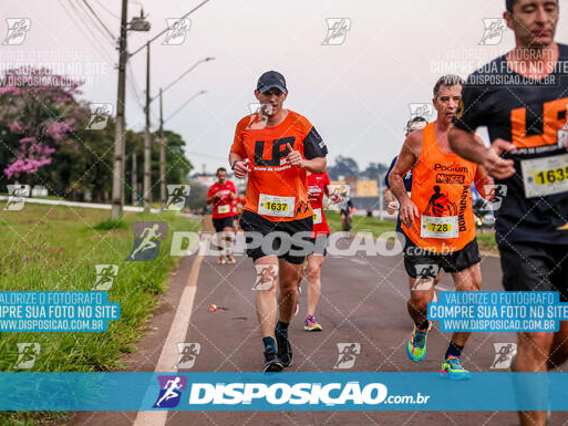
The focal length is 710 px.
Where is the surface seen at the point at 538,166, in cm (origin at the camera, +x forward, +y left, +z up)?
(347, -124, 23)

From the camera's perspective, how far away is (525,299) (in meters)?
3.50

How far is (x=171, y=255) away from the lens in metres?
16.6

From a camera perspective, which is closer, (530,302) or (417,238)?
(530,302)

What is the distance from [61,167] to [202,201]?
70.6 feet

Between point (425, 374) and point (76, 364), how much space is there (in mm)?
2701

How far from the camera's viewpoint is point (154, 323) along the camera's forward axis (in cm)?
795

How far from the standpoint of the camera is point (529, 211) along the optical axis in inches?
139

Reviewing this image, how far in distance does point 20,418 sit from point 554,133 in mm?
3344

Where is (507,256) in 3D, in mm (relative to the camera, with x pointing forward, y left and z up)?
(3575, -1128, -218)

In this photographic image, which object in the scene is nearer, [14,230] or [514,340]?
[514,340]

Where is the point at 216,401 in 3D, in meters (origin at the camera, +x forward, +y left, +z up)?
(4.88, 0.47, -1.30)

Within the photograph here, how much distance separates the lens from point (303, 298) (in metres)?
10.5

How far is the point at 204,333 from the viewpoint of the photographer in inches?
292

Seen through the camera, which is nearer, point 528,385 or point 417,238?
point 528,385

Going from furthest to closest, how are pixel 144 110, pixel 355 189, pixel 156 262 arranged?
pixel 355 189
pixel 144 110
pixel 156 262

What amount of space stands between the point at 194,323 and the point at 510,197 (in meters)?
5.09

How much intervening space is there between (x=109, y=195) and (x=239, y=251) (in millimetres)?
61857

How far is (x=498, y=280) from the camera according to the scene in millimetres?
12673

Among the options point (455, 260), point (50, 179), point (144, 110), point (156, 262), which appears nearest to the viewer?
point (455, 260)

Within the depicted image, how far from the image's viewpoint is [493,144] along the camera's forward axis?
351 centimetres

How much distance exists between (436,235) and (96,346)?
2919 mm

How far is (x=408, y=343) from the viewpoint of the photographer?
6.35 metres
